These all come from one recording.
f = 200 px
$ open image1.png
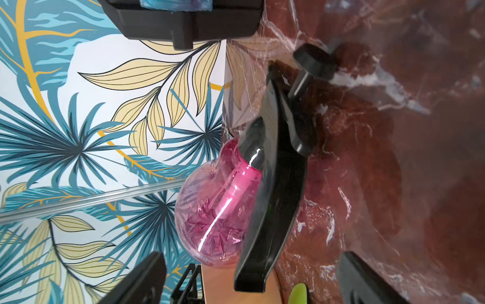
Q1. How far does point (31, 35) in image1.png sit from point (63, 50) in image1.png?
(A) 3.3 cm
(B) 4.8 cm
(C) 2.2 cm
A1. (B)

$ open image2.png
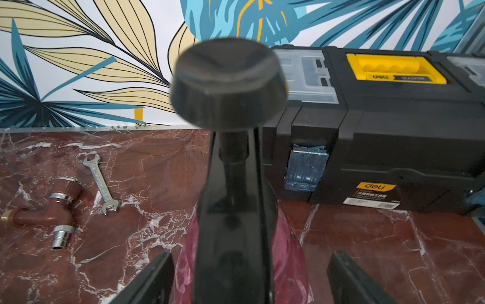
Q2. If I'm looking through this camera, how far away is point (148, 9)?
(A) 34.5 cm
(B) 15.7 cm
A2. (A)

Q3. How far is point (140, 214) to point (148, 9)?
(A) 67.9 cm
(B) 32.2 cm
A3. (B)

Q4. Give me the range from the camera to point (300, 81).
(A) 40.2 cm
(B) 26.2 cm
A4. (B)

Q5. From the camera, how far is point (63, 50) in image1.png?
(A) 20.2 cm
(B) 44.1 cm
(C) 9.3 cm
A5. (B)

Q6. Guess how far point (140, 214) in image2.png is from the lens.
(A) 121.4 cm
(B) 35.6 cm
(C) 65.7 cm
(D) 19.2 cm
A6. (B)

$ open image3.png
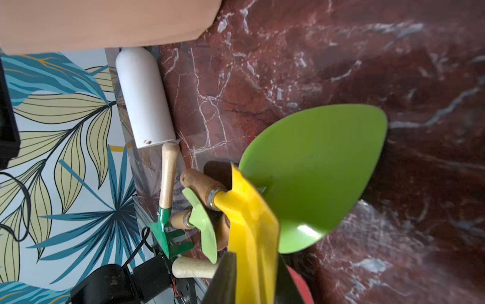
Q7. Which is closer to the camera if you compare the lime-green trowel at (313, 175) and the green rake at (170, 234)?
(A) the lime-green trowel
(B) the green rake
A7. (A)

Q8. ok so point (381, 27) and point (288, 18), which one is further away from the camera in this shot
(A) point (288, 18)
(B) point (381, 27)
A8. (A)

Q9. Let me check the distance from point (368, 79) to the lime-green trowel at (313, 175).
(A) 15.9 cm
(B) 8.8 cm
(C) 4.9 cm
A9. (C)

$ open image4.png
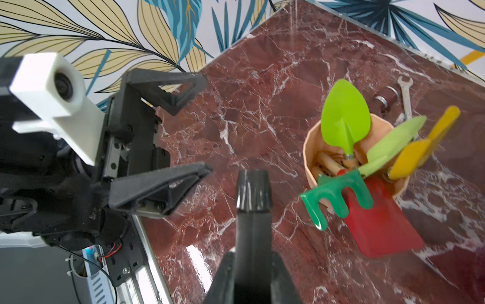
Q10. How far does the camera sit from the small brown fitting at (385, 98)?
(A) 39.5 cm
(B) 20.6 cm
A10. (A)

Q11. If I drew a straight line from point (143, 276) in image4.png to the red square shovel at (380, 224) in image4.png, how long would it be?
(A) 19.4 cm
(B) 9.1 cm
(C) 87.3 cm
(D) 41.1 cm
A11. (D)

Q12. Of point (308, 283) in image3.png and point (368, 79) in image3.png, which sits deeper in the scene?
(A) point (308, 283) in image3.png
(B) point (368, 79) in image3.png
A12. (A)

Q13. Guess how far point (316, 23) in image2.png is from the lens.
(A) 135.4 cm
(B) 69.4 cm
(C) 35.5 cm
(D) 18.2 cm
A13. (C)

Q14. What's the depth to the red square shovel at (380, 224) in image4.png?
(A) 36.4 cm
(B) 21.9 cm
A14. (B)

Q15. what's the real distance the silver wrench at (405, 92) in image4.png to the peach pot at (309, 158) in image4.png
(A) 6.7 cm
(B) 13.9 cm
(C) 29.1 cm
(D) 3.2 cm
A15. (C)

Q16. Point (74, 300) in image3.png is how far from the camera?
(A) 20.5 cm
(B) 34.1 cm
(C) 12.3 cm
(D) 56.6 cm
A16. (B)

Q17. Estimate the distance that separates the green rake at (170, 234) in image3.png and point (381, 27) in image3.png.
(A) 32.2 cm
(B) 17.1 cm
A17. (A)

